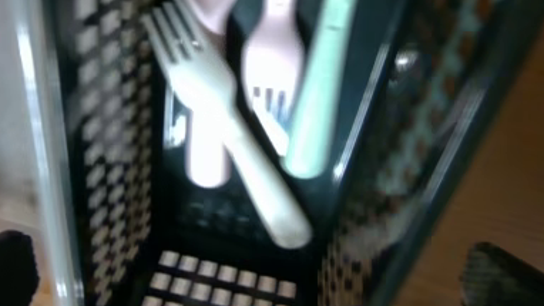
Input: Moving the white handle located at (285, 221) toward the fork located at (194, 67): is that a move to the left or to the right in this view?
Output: Left
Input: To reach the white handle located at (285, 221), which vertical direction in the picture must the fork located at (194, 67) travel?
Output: Down
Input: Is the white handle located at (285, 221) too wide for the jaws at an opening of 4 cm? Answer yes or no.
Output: No
